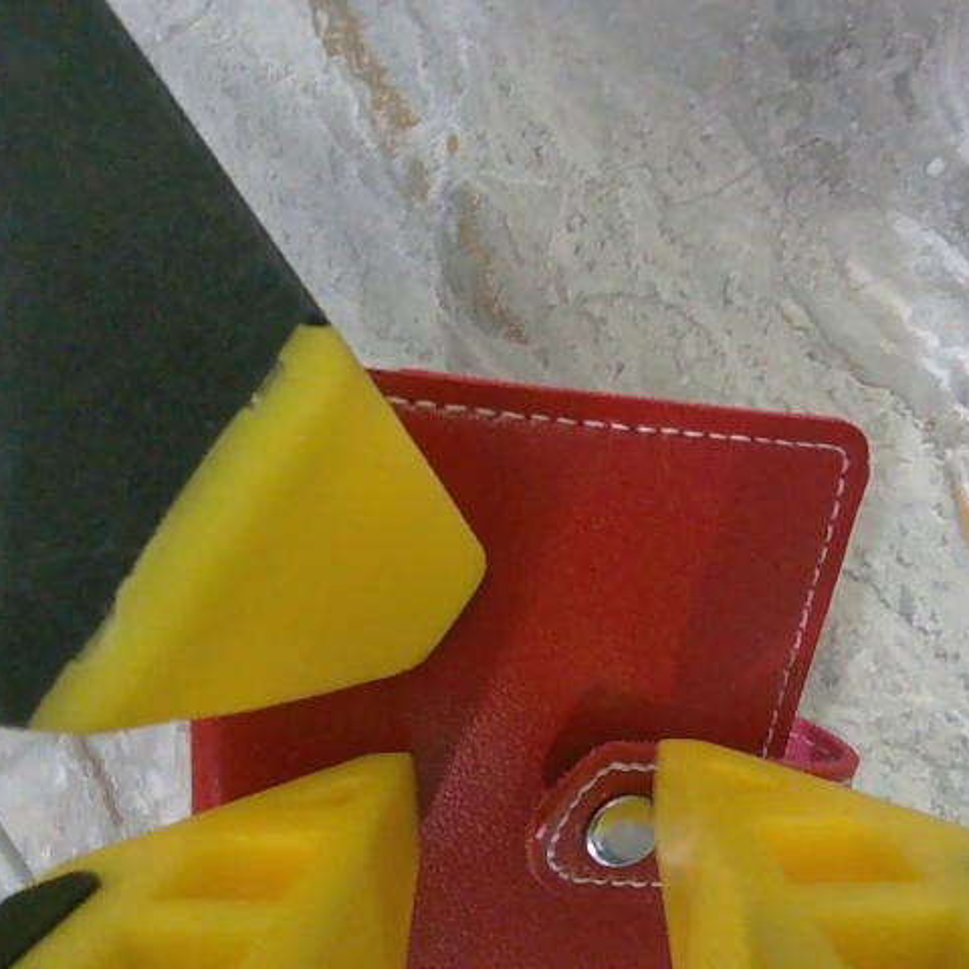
[request] How far is the snap button at pixel (622, 830) from the end effector fingertips?
[reply] 0.4 in.
